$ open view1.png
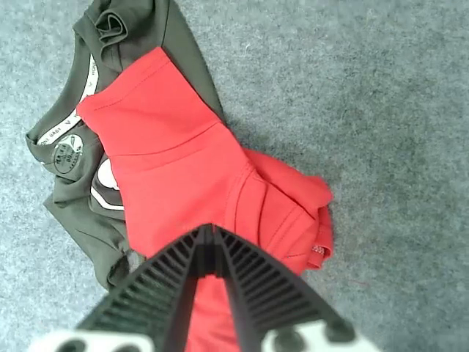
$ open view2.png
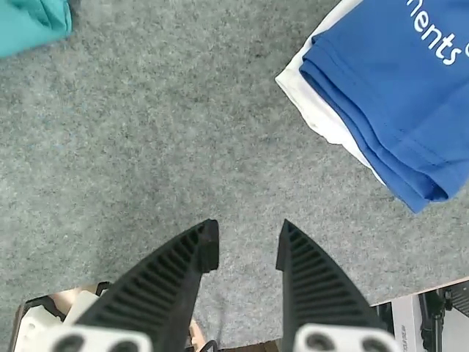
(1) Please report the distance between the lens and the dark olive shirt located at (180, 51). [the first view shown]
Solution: The depth of the dark olive shirt located at (180, 51) is 0.298 m.
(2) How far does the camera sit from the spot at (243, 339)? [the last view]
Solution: The spot at (243, 339) lies at roughly 0.292 m from the camera.
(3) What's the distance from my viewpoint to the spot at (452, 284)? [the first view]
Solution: In camera coordinates, the spot at (452, 284) has a depth of 0.266 m.
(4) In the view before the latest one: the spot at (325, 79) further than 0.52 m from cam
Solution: nope
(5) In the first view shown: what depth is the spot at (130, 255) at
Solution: The spot at (130, 255) has a depth from the camera of 0.293 m.
